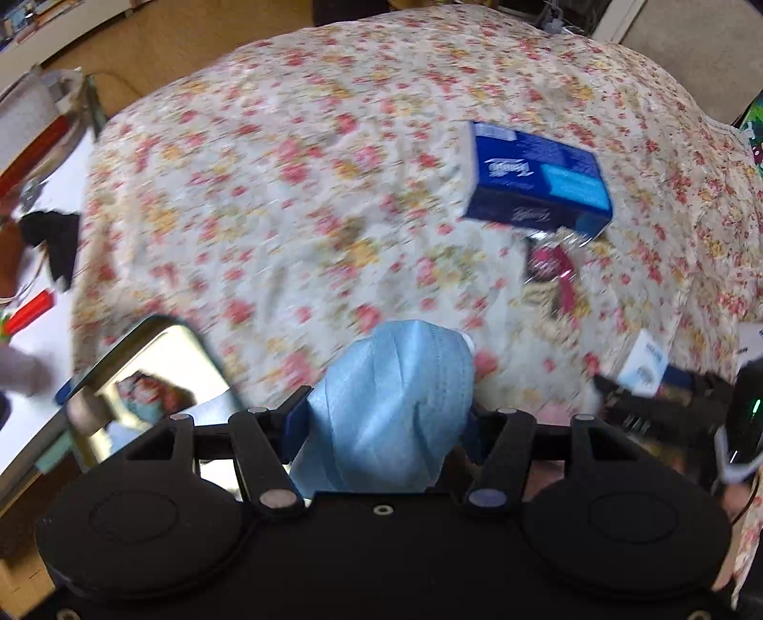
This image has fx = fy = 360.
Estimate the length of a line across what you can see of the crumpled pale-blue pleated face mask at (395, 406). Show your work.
True size ≈ 6.0 cm
Endpoints: (292, 412), (472, 403)
Size in the image = sqrt((472 - 292)^2 + (412 - 403)^2) = 180 px
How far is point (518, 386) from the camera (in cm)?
27.2
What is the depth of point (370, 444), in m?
0.107
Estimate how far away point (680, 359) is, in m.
0.291
